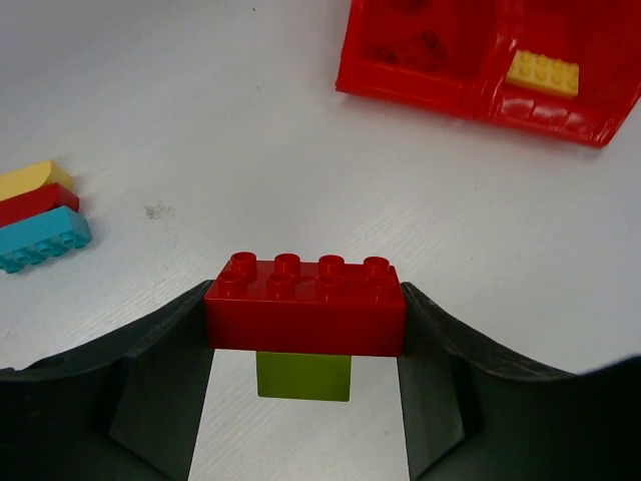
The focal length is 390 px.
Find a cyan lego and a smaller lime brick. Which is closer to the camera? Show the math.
Cyan lego: at (38, 237), depth: about 26.5 cm
Smaller lime brick: at (285, 375), depth: about 12.9 cm
Compare the depths: 12.9 < 26.5
Answer: smaller lime brick
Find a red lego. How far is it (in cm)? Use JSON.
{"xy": [283, 305], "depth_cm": 11.9}
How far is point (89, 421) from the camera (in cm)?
6.5
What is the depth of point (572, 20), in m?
0.39
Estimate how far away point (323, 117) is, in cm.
34.4
